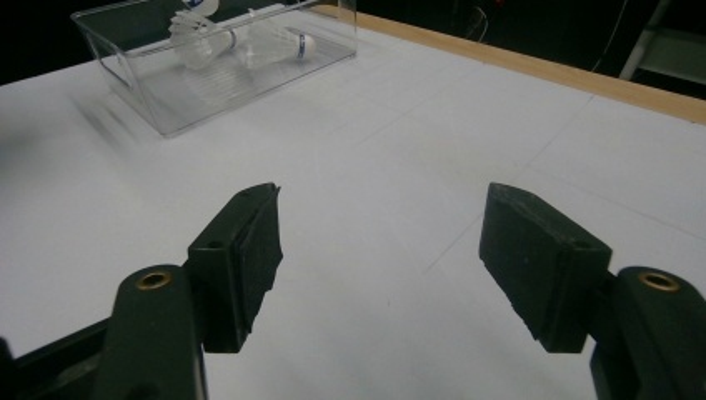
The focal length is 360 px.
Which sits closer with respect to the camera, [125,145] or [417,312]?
[417,312]

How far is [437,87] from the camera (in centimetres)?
37.3

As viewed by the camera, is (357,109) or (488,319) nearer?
(488,319)

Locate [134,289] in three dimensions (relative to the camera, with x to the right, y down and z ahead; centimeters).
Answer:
(-3.9, 1.6, 6.5)

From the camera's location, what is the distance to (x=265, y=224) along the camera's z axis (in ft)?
0.289

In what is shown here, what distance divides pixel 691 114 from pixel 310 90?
1.213 ft

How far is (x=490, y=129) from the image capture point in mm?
314

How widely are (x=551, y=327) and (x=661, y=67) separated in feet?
5.270

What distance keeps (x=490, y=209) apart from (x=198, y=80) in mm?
296

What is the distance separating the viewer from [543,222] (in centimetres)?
7.9

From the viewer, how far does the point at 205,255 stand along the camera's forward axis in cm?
6.9

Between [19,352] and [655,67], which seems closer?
[19,352]

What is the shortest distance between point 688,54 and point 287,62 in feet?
4.712

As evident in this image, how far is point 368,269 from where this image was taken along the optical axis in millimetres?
213

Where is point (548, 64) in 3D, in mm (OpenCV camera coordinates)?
(243, -168, 446)

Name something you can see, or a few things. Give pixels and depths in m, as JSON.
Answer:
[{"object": "tray", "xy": [134, 75], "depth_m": 0.279}]

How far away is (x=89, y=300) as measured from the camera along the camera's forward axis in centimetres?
20.4

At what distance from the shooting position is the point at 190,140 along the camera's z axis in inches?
12.52
